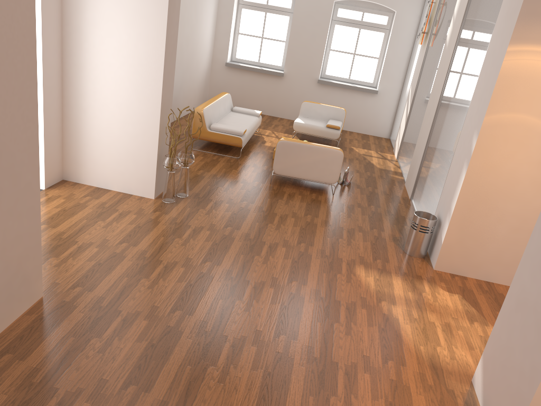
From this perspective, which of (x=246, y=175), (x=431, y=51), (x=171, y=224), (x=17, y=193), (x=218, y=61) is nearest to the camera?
(x=17, y=193)

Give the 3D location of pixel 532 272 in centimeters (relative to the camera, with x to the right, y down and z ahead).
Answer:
(156, 41, 279)

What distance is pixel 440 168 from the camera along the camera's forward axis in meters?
5.52

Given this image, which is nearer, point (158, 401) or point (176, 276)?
point (158, 401)

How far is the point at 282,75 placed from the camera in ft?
34.1

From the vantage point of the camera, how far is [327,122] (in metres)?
9.34

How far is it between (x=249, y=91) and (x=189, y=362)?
8.48m

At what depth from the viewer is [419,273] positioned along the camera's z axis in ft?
15.5

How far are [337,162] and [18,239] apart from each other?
4.19 meters

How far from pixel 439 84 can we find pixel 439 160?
145cm

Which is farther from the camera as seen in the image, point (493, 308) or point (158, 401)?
point (493, 308)

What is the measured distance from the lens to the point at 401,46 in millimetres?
9887

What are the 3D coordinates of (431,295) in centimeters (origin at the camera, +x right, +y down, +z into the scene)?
(150, 86, 436)

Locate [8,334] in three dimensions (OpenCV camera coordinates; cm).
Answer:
(-169, 85, 302)

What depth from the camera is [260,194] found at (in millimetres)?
6067

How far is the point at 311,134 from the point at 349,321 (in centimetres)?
566

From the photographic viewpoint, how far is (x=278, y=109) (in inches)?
424

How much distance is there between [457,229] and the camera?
4.67 metres

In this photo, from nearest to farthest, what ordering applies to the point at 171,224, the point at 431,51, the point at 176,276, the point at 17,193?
1. the point at 17,193
2. the point at 176,276
3. the point at 171,224
4. the point at 431,51

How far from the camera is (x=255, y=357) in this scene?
3192mm

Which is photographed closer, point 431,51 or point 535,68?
point 535,68

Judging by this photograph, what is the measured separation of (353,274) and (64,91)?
3632 millimetres

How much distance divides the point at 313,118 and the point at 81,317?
6977mm
